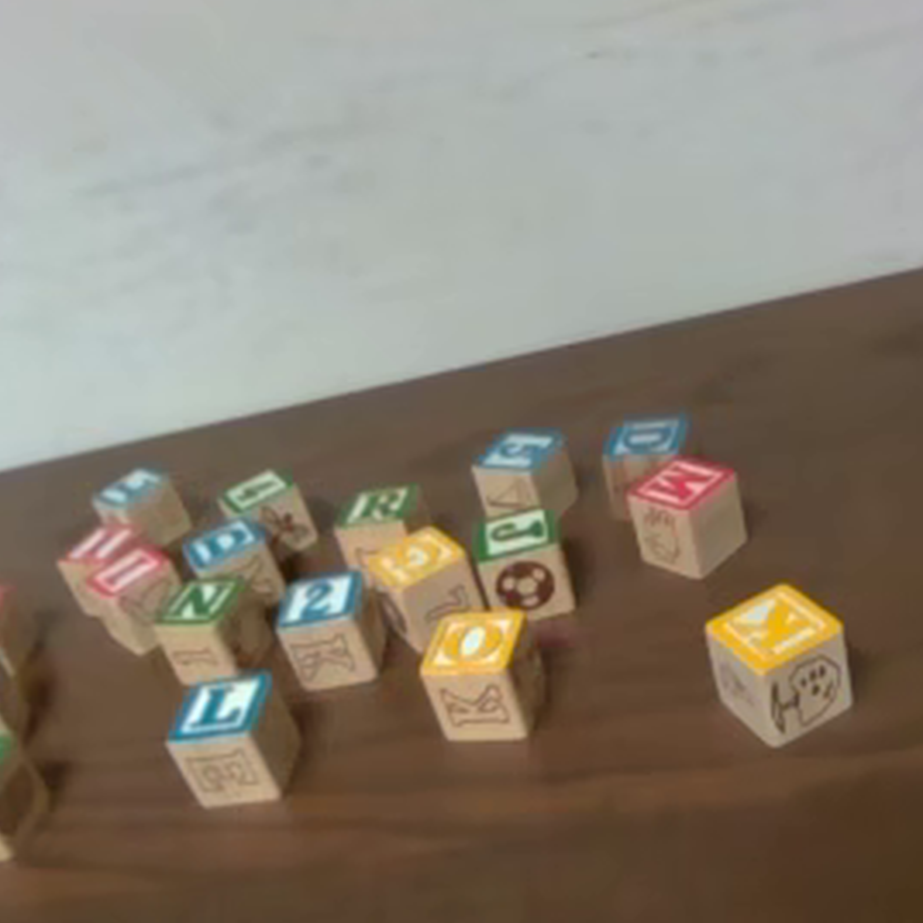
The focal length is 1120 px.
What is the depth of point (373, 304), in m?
0.62
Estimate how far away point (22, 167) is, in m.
0.59
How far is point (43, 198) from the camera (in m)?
0.60
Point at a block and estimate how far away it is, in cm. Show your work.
Pixel: (776, 649)
Endpoints: (751, 601), (815, 727)
Apparent span = sqrt((815 - 751)^2 + (727 - 601)^2) = 141 px
Physical span: about 4.1 cm
Depth = focal length * physical span / apparent span = 1120 * 4.1 / 141 = 32.6 cm
